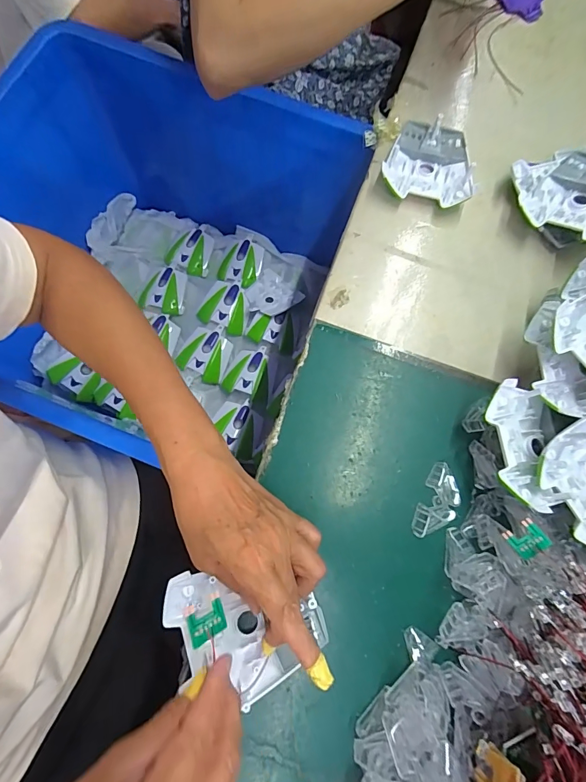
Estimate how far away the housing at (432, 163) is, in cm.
42.2
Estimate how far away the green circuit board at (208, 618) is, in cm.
23.6
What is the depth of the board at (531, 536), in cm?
29.2
